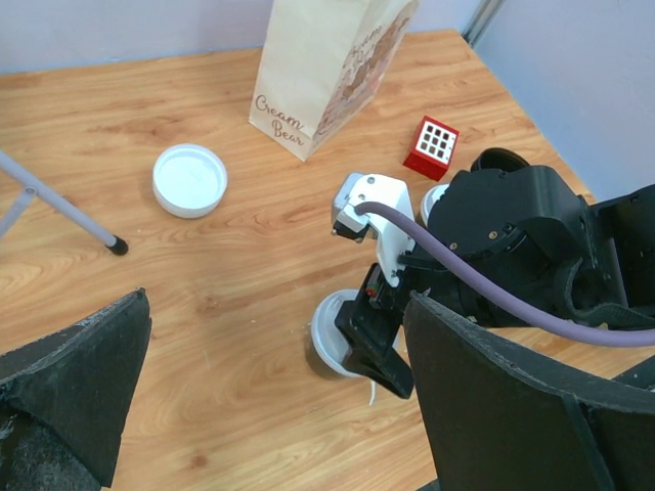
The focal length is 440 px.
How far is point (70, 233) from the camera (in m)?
0.537
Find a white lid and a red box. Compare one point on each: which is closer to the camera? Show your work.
White lid: at (190, 176), depth: about 56.6 cm
Red box: at (428, 159), depth: about 68.0 cm
Depths: 56.6 < 68.0
Closer: white lid
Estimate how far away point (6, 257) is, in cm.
50.7
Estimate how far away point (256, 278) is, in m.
0.558
